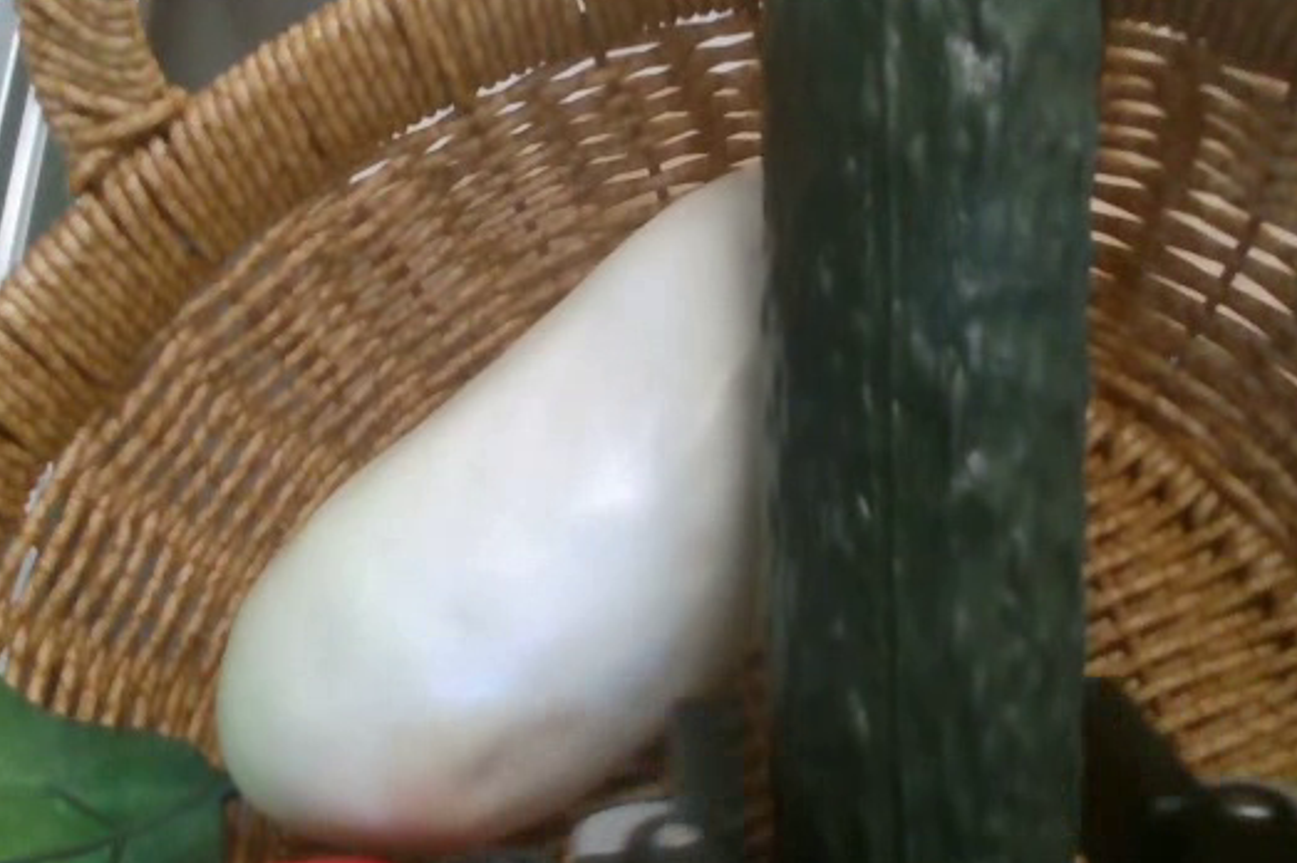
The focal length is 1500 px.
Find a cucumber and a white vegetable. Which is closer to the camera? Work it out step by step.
Cucumber: pixel (923, 472), depth ≈ 16.4 cm
White vegetable: pixel (504, 596), depth ≈ 19.7 cm
Comparison: 16.4 < 19.7
Closer: cucumber
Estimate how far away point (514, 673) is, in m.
0.197
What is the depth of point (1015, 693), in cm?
16.4
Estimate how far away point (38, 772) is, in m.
0.218
